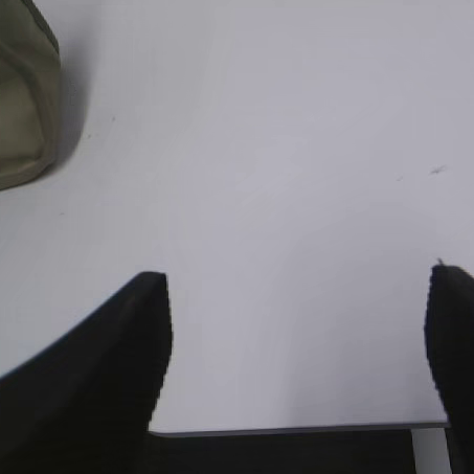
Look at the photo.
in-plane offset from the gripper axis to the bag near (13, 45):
Left by 18 cm; up by 3 cm.
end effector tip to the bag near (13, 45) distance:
32 cm.
